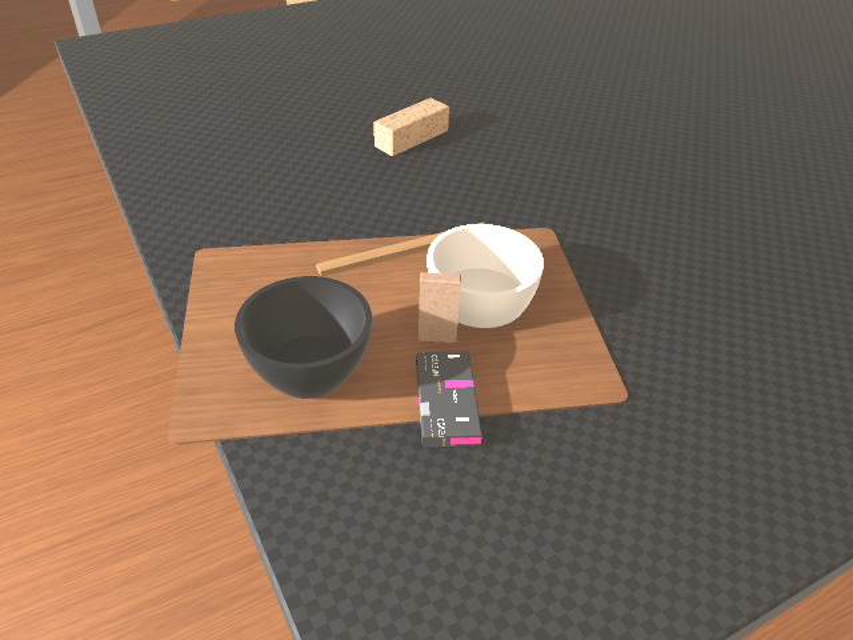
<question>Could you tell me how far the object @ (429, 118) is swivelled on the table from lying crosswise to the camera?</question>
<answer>Approx. 45 degrees</answer>
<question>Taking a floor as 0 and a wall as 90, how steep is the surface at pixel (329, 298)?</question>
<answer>Approx. 78 degrees</answer>
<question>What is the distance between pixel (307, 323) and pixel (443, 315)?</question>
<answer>Approx. 10 cm</answer>
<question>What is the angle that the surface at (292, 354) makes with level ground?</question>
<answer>Approx. 0 degrees</answer>
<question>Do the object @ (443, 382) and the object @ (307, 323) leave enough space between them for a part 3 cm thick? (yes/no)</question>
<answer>Yes</answer>
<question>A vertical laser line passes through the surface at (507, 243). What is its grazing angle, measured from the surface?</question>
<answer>Approx. 6 degrees</answer>
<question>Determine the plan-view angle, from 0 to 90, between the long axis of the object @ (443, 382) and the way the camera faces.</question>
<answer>Approx. 5 degrees</answer>
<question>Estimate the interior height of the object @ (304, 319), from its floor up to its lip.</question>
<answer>Approx. 4 cm</answer>
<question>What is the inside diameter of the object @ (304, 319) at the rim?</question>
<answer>Approx. 9 cm</answer>
